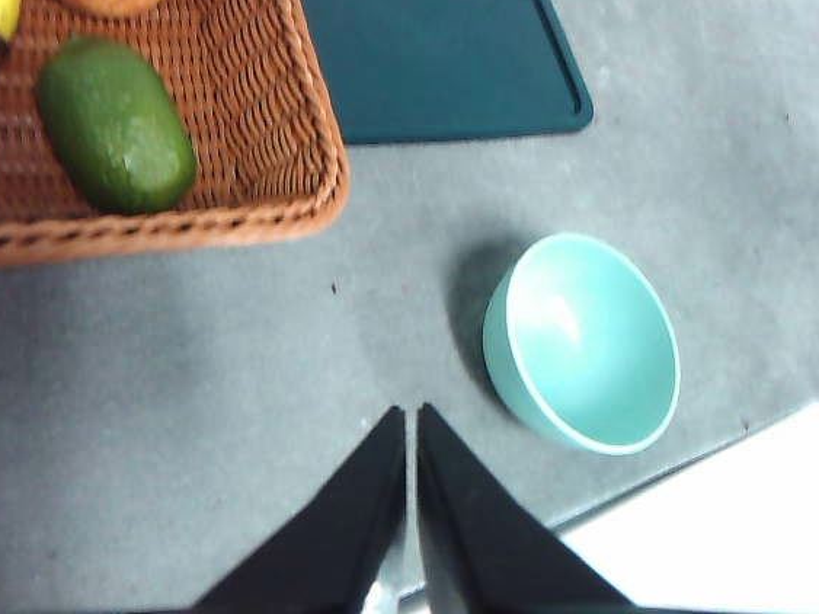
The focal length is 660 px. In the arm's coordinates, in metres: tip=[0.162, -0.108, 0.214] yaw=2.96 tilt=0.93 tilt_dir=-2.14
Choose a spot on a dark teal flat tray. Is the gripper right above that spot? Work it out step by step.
Dark teal flat tray: at (431, 38)
Spot straight below the gripper: (204, 531)
Gap right in the picture ≈ 0.107 m
Gap up in the picture ≈ 0.319 m
Picture right, in the arm's axes = (cos(yaw), sin(yaw)) = (cos(2.96), sin(2.96)) = (-0.984, 0.181)
Picture up, in the arm's axes = (-sin(yaw), cos(yaw)) = (-0.181, -0.984)
Move = gap right × picture right + gap up × picture up = 0.107 × (-0.984, 0.181) + 0.319 × (-0.181, -0.984) = (-0.163, -0.295) m
New position = tip + move = (0.162, -0.108) + (-0.163, -0.295) = (-0.001, -0.403) m
Length of the move = √((-0.163)² + (-0.295)²) = 0.337 m
Lined up (within 0.02 m)? 0.337 ≥ 0.02, so no
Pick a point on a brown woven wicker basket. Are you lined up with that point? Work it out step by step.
Brown woven wicker basket: at (287, 134)
Spot straight below the gripper: (204, 531)
Gap right in the picture ≈ 0.005 m
Gap up in the picture ≈ 0.174 m
Picture right, in the arm's axes = (cos(yaw), sin(yaw)) = (cos(2.96), sin(2.96)) = (-0.984, 0.181)
Picture up, in the arm's axes = (-sin(yaw), cos(yaw)) = (-0.181, -0.984)
Move = gap right × picture right + gap up × picture up = 0.005 × (-0.984, 0.181) + 0.174 × (-0.181, -0.984) = (-0.036, -0.170) m
New position = tip + move = (0.162, -0.108) + (-0.036, -0.170) = (0.126, -0.278) m
Length of the move = √((-0.036)² + (-0.170)²) = 0.174 m
Lined up (within 0.02 m)? 0.174 ≥ 0.02, so no
